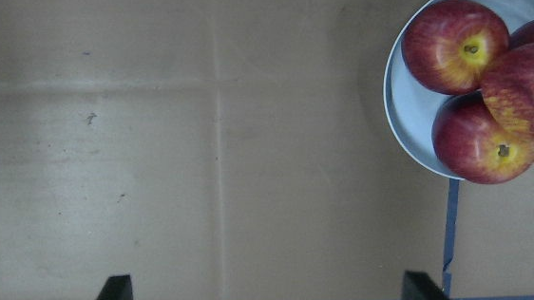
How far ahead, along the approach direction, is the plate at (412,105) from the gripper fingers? 259 mm or so.
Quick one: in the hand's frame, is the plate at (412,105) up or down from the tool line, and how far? The up/down offset of the plate at (412,105) from the tool axis, in the gripper frame, is 51 mm up.
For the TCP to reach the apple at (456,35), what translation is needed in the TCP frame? Roughly 158 mm right, 109 mm up and 190 mm forward.
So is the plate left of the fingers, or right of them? I'd say right.
